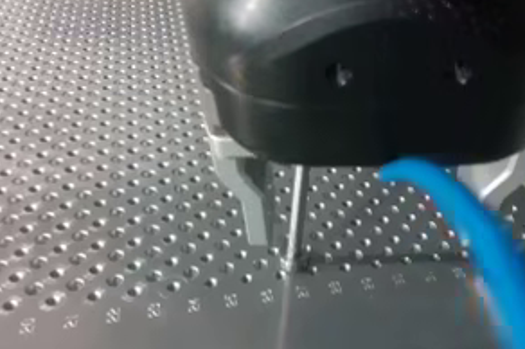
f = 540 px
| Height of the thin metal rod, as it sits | 6.7 cm. |
